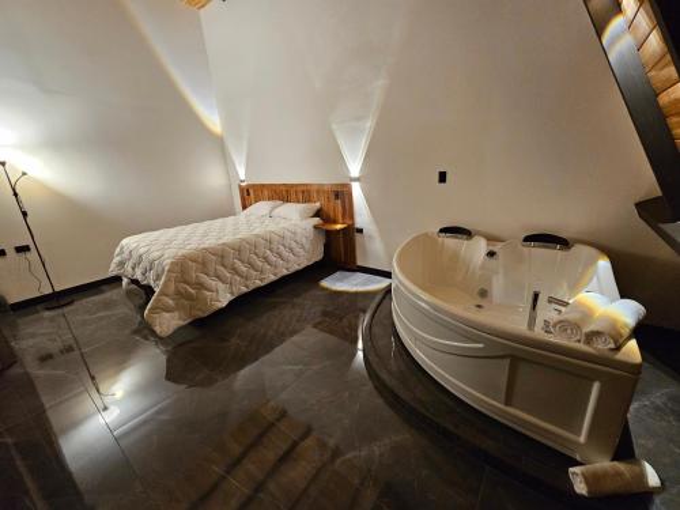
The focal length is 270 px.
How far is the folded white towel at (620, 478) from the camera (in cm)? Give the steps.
Endpoints: (570, 481), (658, 474)
Physical size ≈ 32.9 cm
Size in the image = sqrt((658 - 570)^2 + (481 - 474)^2) = 88 px
Depth = focal length * physical size / size in the image = 270 * 32.9 / 88 = 100.9 cm
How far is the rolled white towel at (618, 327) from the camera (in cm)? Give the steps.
Endpoints: (634, 300), (596, 348)
Physical size ≈ 22.9 cm
Size in the image = sqrt((634 - 596)^2 + (348 - 300)^2) = 61 px
Depth = focal length * physical size / size in the image = 270 * 22.9 / 61 = 101.4 cm
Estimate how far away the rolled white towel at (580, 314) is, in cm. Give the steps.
Endpoints: (594, 292), (561, 338)
Physical size ≈ 23.6 cm
Size in the image = sqrt((594 - 561)^2 + (338 - 292)^2) = 57 px
Depth = focal length * physical size / size in the image = 270 * 23.6 / 57 = 111.8 cm
